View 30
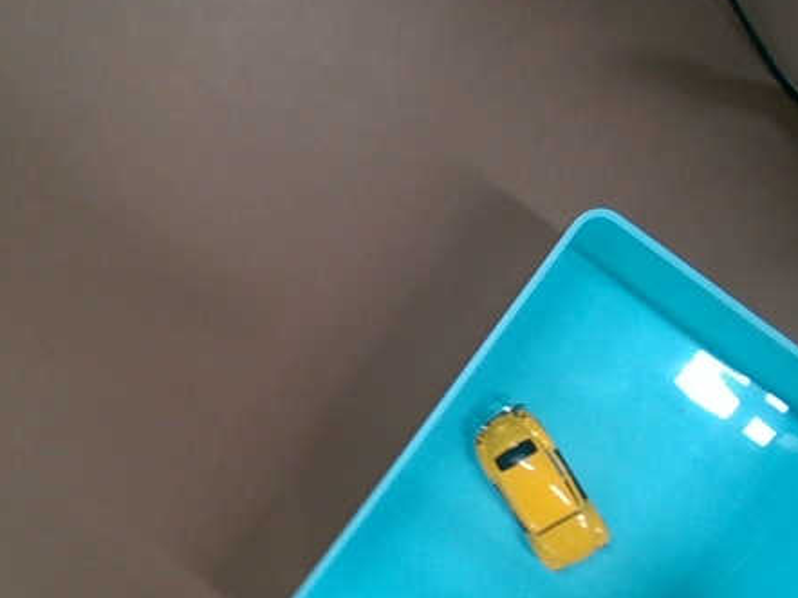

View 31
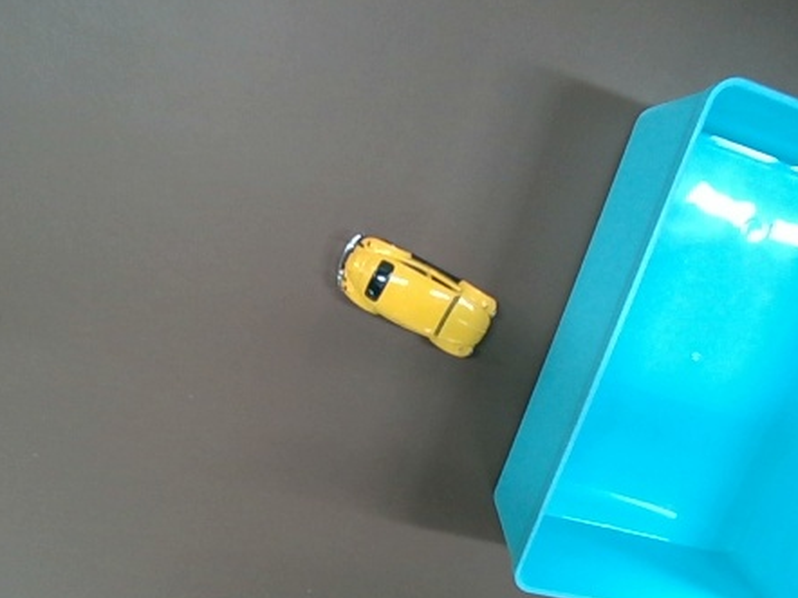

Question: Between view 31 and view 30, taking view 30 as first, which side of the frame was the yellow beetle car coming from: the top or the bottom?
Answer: the bottom

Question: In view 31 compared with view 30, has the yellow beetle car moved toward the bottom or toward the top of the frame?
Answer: toward the top

